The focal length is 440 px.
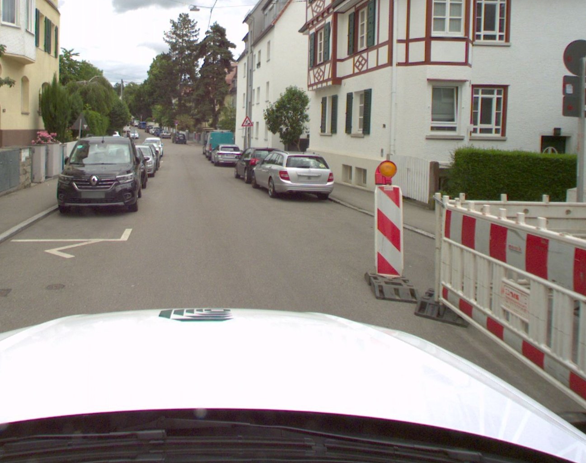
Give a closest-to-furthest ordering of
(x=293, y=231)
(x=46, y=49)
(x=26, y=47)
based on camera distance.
(x=293, y=231)
(x=26, y=47)
(x=46, y=49)

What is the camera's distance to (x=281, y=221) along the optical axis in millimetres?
9408

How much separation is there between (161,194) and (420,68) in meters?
8.93

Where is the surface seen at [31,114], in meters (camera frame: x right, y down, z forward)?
(-11.72, -5.01, 17.29)

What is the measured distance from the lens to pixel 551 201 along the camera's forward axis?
4924mm

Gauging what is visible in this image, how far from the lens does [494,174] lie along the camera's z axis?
499 inches

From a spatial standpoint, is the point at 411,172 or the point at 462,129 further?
the point at 462,129

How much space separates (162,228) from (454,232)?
5215mm

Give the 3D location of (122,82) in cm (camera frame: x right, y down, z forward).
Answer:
(-2458, -2084, 5771)

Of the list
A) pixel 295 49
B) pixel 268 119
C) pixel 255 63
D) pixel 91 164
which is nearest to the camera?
pixel 91 164

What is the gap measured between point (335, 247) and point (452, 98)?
31.9ft

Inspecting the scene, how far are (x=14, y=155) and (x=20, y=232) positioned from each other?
5356 mm

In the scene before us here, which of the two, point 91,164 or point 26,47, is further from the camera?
point 26,47

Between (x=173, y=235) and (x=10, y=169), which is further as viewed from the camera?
(x=10, y=169)

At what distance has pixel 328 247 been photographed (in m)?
7.28

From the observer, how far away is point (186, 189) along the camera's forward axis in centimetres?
1451

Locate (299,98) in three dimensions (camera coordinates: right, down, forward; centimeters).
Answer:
(37, -772, 2585)

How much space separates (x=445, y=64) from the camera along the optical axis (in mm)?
14211

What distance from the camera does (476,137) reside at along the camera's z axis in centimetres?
1544

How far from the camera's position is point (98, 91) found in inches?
1186

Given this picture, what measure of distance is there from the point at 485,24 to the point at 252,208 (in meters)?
10.1

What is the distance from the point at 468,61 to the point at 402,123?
2.61 metres

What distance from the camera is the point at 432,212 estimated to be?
4.74 meters
